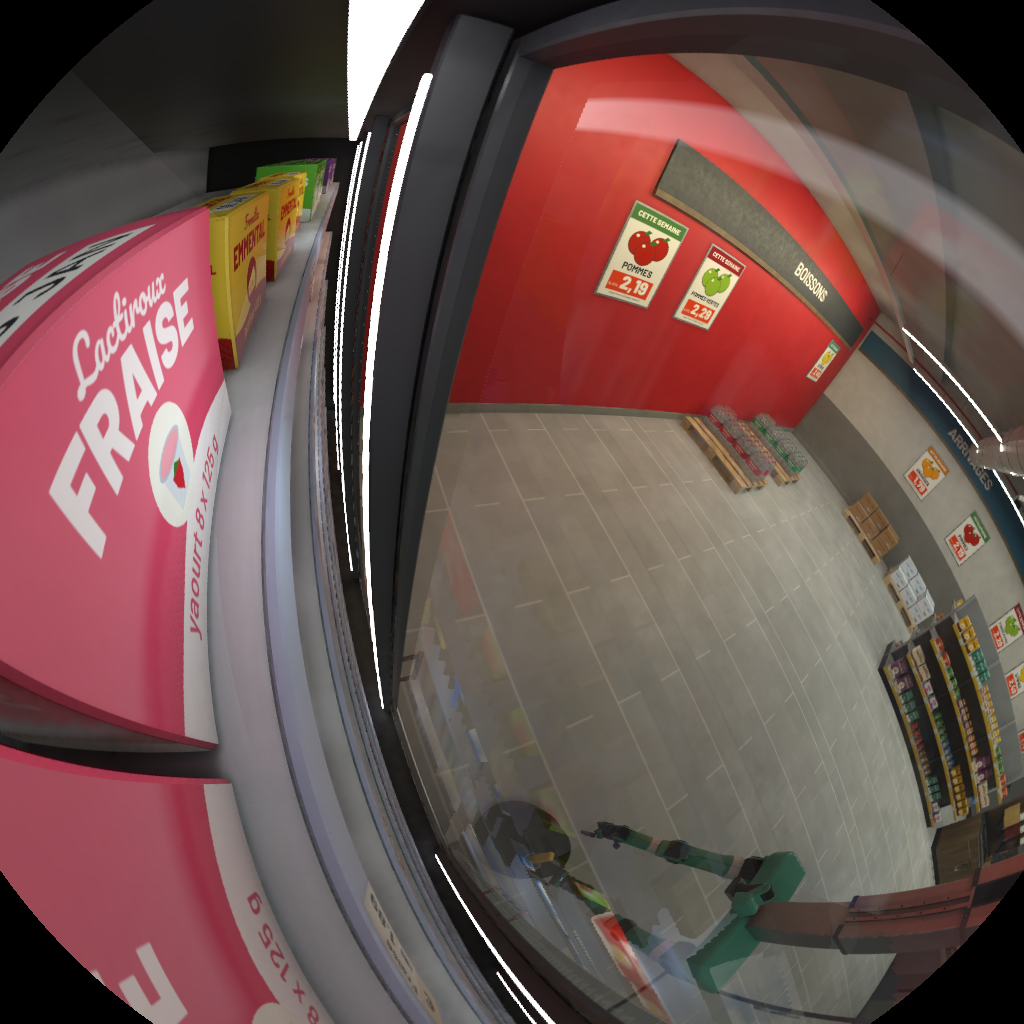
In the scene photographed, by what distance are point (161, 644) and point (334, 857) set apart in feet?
0.31

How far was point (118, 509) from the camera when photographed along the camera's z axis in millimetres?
64

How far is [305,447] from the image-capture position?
0.55m

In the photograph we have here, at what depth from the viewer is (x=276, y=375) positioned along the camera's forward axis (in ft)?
0.74

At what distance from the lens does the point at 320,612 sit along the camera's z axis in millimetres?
402

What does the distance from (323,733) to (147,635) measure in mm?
333

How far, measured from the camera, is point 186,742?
73 millimetres

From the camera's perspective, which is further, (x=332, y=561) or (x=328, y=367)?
(x=328, y=367)

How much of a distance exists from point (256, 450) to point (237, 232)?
16.2 cm

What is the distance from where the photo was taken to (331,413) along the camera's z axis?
233.5cm

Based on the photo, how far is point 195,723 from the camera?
8.2 centimetres

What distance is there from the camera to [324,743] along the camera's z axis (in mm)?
312

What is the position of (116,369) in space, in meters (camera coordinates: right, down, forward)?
(-0.112, -0.040, 0.058)

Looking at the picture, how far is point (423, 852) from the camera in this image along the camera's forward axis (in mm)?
1028

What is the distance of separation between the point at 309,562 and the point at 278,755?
1.234 feet

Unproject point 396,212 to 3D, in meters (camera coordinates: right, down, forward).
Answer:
(-0.062, -0.161, 0.151)

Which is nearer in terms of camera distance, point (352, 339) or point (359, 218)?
point (359, 218)

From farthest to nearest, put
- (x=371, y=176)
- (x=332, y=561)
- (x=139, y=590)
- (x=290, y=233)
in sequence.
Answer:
(x=332, y=561)
(x=371, y=176)
(x=290, y=233)
(x=139, y=590)

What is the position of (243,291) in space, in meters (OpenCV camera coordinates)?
(-0.209, -0.172, 0.205)

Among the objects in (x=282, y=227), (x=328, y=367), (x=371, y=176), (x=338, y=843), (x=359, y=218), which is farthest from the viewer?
(x=328, y=367)

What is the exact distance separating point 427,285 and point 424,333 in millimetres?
45

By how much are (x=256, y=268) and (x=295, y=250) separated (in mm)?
272

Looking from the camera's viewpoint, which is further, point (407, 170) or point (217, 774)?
point (407, 170)
